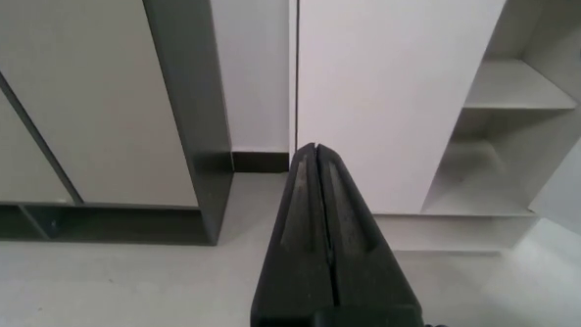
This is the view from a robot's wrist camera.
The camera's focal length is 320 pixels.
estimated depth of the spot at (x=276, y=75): 76.6 centimeters
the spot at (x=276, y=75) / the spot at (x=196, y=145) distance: 28.2 centimeters
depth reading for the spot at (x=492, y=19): 40.6 centimeters
